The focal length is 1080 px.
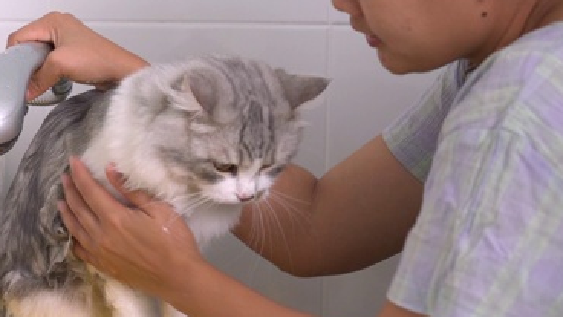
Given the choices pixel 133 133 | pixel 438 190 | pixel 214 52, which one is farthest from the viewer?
pixel 214 52

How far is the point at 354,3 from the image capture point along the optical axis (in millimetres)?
1119

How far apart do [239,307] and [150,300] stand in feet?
0.87

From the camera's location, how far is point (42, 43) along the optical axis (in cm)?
133

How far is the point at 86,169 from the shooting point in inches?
48.9

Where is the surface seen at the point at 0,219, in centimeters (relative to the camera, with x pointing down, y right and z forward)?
(8, -36, 138)

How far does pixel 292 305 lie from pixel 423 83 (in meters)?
0.40

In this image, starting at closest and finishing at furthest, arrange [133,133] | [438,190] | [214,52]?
1. [438,190]
2. [133,133]
3. [214,52]

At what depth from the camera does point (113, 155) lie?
1.25 m

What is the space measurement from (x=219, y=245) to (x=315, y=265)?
0.26m

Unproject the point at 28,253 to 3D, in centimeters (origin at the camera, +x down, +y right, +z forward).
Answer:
(12, -31, 130)

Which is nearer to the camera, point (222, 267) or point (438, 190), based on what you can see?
point (438, 190)

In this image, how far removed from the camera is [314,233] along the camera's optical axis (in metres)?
1.46

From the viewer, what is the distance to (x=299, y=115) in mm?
1342

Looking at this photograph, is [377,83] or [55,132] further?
[377,83]

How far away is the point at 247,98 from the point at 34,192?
0.29 metres

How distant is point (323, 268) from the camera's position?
1487 mm

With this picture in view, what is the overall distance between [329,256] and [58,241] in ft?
1.28

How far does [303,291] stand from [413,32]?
712 millimetres

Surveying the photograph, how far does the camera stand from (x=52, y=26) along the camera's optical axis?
1.36 m

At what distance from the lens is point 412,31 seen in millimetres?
1077

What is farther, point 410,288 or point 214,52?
point 214,52

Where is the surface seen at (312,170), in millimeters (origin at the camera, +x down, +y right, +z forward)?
(19, 48, 1687)
